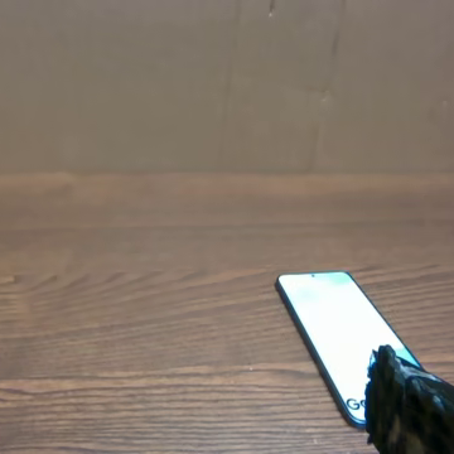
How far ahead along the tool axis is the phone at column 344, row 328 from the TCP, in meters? 0.196
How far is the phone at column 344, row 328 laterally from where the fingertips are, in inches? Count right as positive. 5.4
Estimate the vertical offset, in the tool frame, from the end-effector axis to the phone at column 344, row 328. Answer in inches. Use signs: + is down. 5.9
